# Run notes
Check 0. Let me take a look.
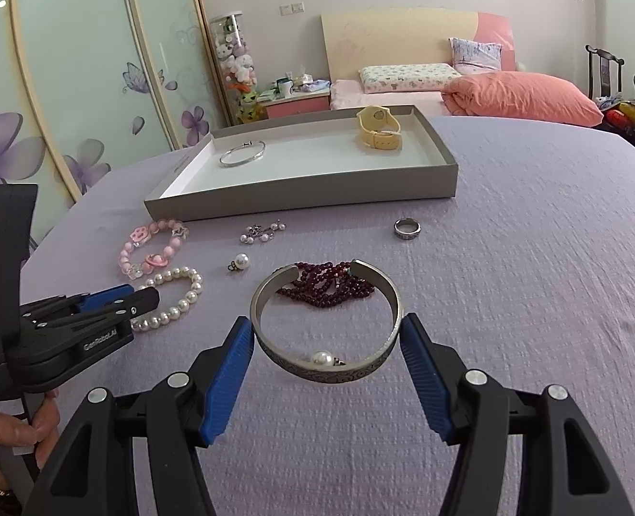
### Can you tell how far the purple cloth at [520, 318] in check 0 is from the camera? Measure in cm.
15.5 cm

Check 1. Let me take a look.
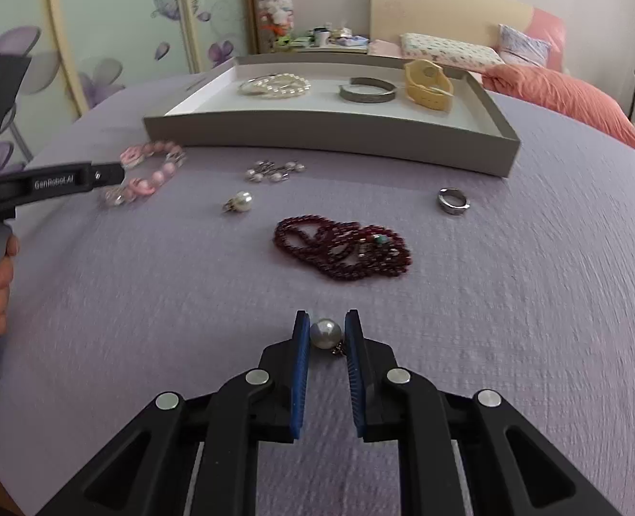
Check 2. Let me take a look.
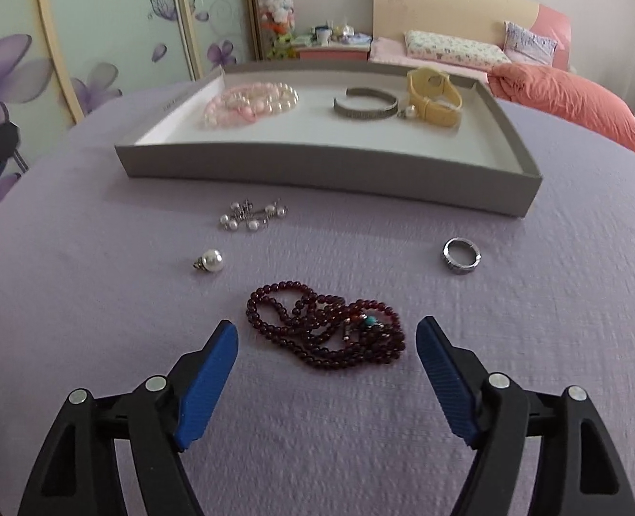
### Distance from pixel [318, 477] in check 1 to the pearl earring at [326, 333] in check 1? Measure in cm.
6.0 cm

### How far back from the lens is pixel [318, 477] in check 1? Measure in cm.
9.0 cm

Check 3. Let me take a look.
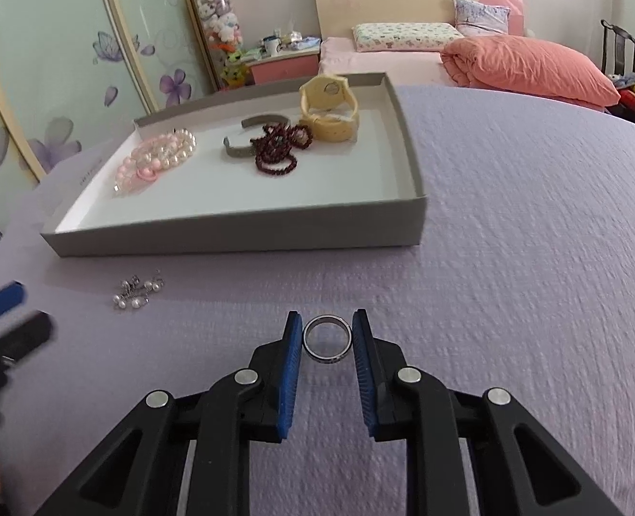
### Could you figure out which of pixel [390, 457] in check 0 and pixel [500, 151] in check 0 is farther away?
Pixel [500, 151] in check 0

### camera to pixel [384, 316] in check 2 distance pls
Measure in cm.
13.1 cm

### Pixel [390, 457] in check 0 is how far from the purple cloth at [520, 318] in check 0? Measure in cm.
11.7 cm

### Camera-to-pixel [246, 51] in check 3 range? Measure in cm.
169.8 cm

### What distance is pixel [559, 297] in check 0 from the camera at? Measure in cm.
15.5 cm

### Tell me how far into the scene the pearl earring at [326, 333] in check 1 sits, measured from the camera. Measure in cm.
12.0 cm

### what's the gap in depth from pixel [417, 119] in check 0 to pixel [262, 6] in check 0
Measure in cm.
120.0 cm

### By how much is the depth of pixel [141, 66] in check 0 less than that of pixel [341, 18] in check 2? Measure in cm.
43.2 cm

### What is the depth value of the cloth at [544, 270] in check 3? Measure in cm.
13.4 cm

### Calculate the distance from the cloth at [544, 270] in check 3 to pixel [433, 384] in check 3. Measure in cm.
11.8 cm

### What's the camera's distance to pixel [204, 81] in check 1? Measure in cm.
29.8 cm

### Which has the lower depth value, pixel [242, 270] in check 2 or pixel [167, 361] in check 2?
Pixel [167, 361] in check 2

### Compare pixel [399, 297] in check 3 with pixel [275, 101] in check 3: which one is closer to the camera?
Pixel [399, 297] in check 3

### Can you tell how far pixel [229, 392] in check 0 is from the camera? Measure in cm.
8.6 cm

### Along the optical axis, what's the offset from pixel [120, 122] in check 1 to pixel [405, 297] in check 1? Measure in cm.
-17.8 cm

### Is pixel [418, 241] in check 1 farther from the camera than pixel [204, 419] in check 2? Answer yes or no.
Yes

